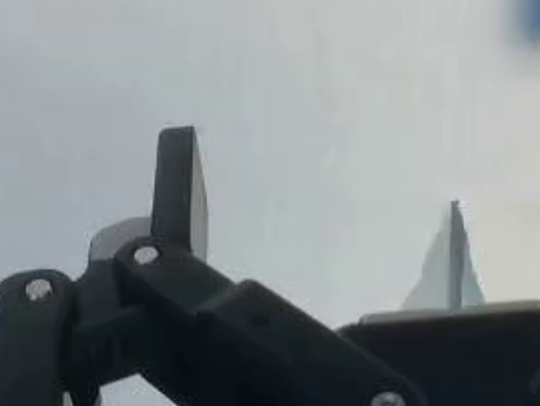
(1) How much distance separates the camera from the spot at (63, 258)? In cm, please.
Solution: 73.5 centimetres
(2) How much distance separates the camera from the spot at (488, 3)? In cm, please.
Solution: 61.4 centimetres
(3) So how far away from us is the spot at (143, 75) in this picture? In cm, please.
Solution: 64.6 centimetres
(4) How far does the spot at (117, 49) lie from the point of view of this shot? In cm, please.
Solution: 63.6 centimetres
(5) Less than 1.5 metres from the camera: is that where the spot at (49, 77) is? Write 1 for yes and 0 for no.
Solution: 1
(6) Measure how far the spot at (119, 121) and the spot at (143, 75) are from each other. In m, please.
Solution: 0.034 metres
